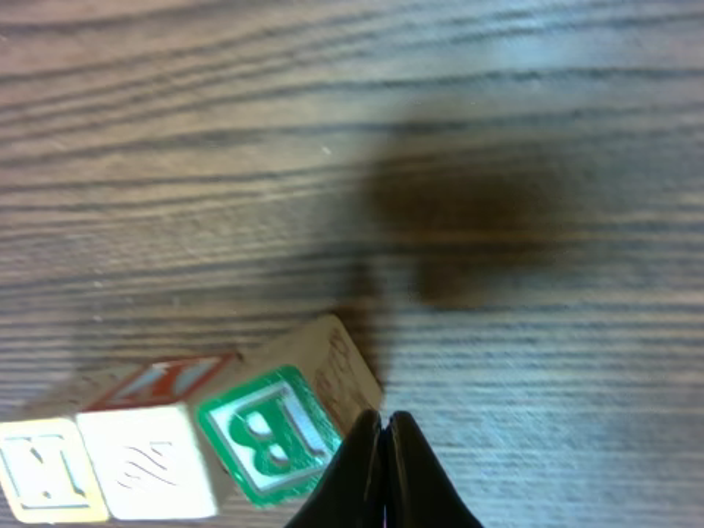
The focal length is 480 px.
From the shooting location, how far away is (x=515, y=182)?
0.11 metres

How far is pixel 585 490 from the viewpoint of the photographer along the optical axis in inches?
4.85

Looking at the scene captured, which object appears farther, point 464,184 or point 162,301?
point 162,301

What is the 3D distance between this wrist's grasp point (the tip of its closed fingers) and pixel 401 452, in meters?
0.02

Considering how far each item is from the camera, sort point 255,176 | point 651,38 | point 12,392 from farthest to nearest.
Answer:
point 12,392, point 255,176, point 651,38

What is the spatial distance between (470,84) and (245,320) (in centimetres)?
8.5

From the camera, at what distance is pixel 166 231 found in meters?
0.14

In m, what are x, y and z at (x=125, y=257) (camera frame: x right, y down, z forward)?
(-0.065, -0.002, 0.140)

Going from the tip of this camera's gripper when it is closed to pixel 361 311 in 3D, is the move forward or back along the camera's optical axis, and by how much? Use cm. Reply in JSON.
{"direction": "forward", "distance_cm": 3.2}

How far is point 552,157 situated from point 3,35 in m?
0.15

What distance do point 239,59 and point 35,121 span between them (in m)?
0.06

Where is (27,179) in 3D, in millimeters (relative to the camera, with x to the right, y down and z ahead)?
(-93, -24, 142)

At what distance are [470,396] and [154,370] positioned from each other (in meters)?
0.09

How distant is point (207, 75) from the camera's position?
121 millimetres

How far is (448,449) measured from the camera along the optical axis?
13.0 cm

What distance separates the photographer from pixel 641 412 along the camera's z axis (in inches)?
4.51

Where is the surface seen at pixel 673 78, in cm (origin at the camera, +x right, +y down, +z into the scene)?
(6.8, -3.9, 9.5)

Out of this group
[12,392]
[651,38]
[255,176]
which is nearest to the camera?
[651,38]

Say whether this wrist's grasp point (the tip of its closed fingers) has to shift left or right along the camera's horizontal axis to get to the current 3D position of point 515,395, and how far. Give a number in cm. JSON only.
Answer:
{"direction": "right", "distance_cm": 3.7}

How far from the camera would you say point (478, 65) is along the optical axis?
0.10m

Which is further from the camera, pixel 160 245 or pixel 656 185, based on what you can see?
pixel 160 245

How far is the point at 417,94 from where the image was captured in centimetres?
10.9

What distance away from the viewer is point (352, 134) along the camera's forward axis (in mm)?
115

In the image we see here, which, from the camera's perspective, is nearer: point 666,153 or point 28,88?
point 666,153

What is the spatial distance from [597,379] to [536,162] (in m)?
0.06

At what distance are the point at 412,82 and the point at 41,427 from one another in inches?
4.87

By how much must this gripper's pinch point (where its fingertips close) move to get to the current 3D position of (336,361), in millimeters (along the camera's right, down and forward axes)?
(-10, -11, 21)
